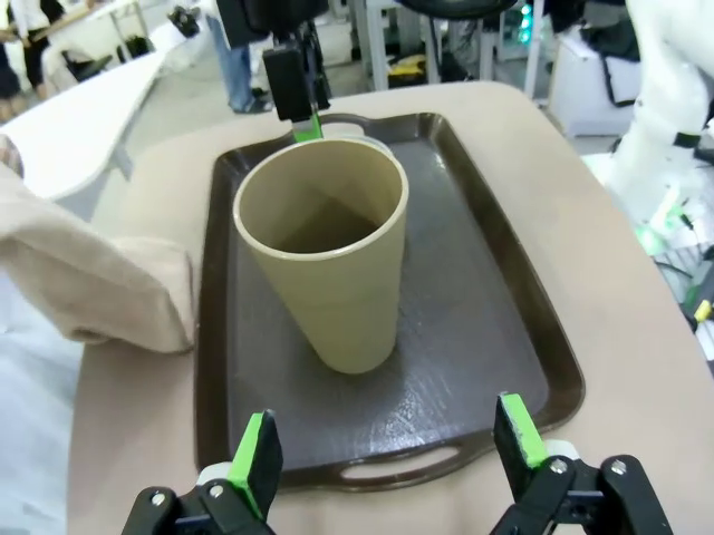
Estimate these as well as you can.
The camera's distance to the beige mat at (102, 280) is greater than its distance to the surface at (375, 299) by 2 in.
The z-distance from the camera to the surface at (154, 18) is 95 in.
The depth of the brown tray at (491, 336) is 12 in.
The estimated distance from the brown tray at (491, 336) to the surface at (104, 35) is 138 in.
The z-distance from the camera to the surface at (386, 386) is 12 in.
